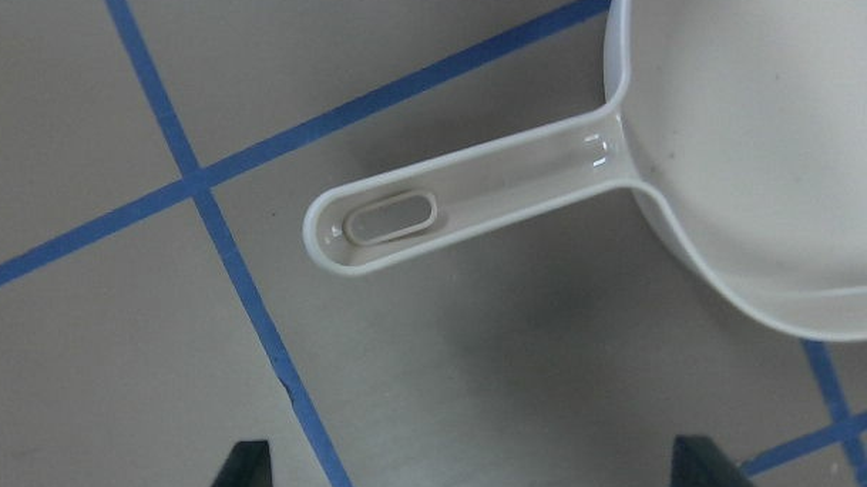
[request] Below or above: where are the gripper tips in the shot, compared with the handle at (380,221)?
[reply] Below.
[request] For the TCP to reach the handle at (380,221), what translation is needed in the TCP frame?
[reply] Left by 29mm; up by 43mm; forward by 96mm.
